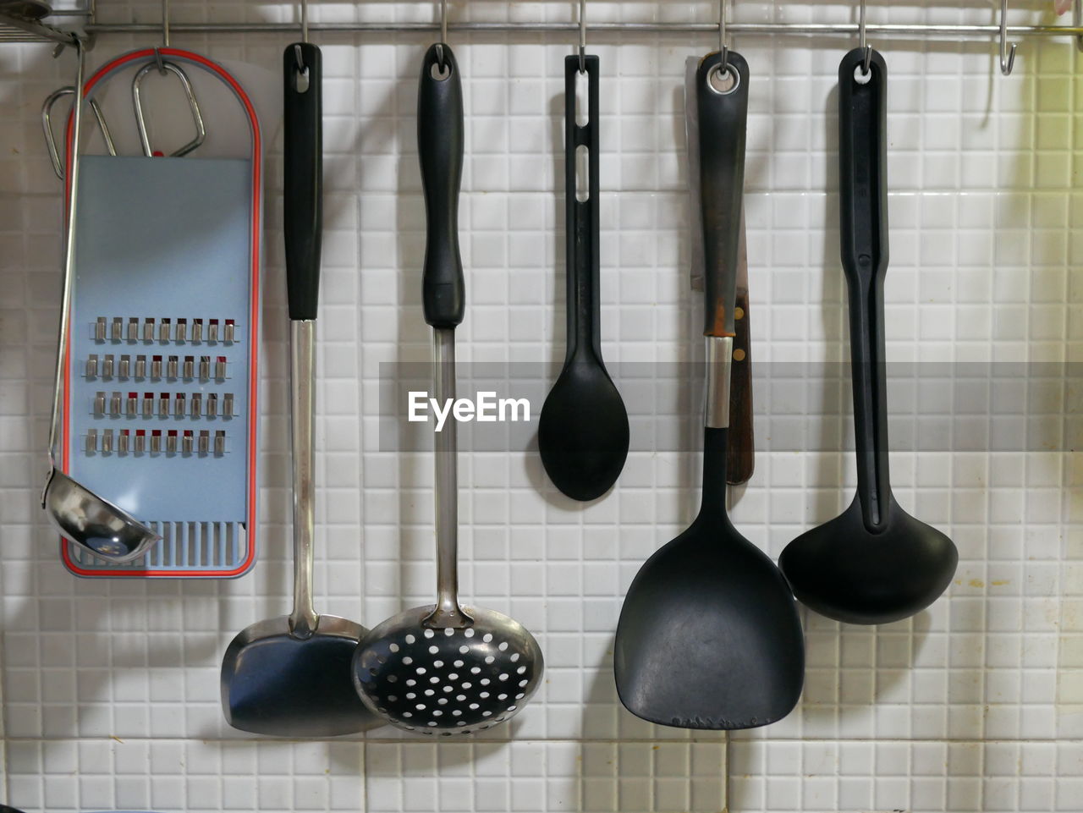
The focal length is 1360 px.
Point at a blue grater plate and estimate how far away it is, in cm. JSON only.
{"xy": [161, 364], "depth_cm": 73.1}
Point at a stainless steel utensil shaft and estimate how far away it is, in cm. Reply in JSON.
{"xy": [68, 266], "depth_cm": 71.3}
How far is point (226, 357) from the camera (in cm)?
73.2
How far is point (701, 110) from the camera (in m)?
0.714
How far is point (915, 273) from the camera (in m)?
0.757
